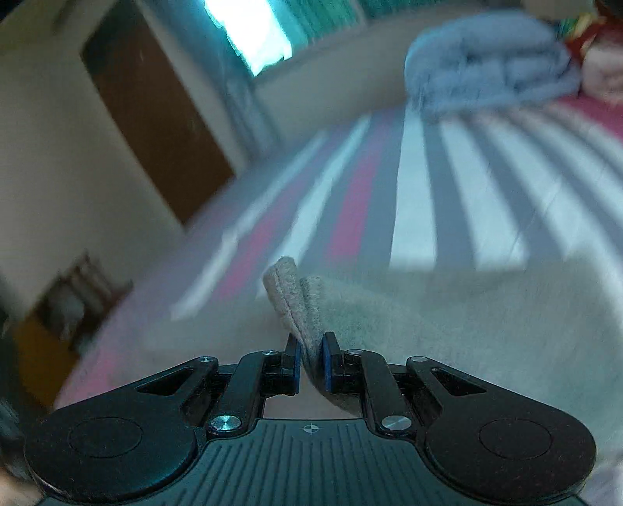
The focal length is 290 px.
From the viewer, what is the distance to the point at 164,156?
2.058 m

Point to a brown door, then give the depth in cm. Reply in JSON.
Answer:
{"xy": [156, 117], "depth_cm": 180.2}

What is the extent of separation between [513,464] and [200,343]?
1.375 ft

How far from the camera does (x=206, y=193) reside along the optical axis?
7.243 ft

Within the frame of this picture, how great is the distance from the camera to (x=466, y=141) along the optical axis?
1.611 ft

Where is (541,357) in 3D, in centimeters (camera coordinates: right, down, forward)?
(17.0, 6.3, 16.0)

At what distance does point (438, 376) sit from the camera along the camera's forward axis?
80 mm

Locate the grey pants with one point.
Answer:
(290, 296)

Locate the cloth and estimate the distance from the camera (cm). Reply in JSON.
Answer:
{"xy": [467, 319], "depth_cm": 21.6}

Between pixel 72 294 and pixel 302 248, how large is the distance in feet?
6.594

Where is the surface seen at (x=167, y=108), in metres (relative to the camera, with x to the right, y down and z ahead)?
(-1.088, -1.233, 1.731)

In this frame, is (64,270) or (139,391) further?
(64,270)

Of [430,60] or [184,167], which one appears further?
[184,167]

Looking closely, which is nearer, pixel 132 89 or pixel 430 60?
pixel 430 60

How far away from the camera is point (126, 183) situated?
214.5 cm

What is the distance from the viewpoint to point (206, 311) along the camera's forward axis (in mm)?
463

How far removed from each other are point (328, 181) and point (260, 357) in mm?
606

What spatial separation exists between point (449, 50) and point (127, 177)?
2621 millimetres

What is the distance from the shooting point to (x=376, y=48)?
3.937 feet

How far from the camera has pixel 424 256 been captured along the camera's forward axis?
1.040ft
